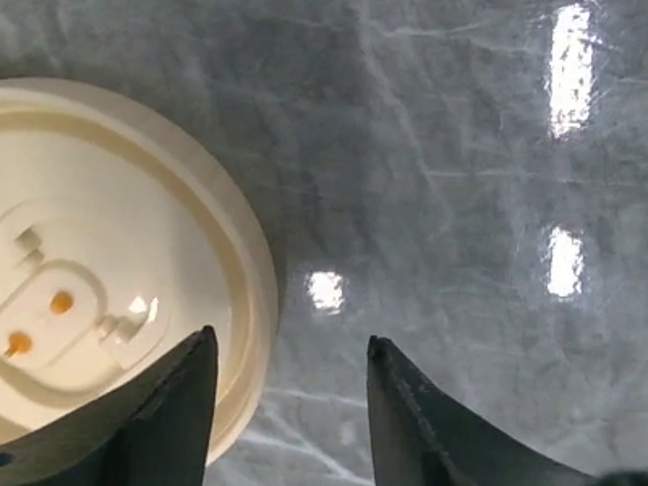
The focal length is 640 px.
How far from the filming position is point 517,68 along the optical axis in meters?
0.145

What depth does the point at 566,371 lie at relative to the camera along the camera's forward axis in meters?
0.175

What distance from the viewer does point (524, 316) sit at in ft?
0.555

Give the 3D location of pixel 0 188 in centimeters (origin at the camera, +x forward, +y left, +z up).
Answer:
(15.8, 8.1, 1.4)

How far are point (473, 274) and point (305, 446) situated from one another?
75mm

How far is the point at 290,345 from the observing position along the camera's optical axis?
17.8 centimetres

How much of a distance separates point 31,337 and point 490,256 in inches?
5.04

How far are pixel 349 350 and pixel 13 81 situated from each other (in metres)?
0.108

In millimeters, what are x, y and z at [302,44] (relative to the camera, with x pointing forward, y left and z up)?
(147, 5, 45)

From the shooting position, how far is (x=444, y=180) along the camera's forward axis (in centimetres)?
15.6

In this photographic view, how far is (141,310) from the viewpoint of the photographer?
170 mm

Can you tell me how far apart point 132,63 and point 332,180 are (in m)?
0.055

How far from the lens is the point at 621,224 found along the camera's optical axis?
157mm

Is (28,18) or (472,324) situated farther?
(472,324)

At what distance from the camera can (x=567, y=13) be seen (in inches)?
5.51

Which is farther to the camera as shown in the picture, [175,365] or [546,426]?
[546,426]

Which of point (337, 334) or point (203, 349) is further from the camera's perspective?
point (337, 334)
